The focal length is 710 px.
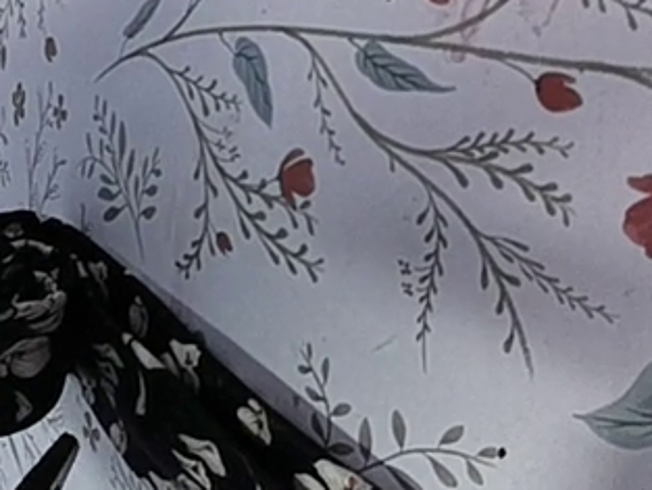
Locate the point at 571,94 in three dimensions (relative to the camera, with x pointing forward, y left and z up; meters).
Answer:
(0.103, -0.038, 0.023)

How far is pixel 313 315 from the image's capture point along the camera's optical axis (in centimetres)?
14.9

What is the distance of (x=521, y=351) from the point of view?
112mm

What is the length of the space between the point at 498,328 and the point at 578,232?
0.022 m

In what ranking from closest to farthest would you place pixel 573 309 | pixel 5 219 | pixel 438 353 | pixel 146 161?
pixel 573 309 < pixel 438 353 < pixel 146 161 < pixel 5 219

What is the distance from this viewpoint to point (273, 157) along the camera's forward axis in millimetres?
154

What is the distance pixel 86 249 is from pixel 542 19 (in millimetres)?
164

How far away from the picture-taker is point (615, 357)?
10.0 centimetres

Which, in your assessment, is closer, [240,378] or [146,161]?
[240,378]

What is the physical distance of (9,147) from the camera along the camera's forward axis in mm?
280

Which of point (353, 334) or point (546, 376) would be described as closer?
point (546, 376)

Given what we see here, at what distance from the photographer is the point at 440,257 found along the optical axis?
0.123 meters

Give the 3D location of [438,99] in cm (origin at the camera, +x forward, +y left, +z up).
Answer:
(12.1, -2.0, 2.5)

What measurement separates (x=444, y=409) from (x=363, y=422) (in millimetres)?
21

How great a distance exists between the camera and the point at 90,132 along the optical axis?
0.220 m

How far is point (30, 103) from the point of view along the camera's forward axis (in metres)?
0.259

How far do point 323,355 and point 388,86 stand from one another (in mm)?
56

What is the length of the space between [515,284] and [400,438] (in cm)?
4.0

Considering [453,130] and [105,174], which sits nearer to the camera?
[453,130]

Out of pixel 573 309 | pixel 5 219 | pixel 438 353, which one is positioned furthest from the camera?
pixel 5 219

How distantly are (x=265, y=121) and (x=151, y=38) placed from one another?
0.057m

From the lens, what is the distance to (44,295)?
19.9cm

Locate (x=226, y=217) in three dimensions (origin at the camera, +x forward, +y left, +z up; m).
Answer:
(0.169, 0.024, 0.006)
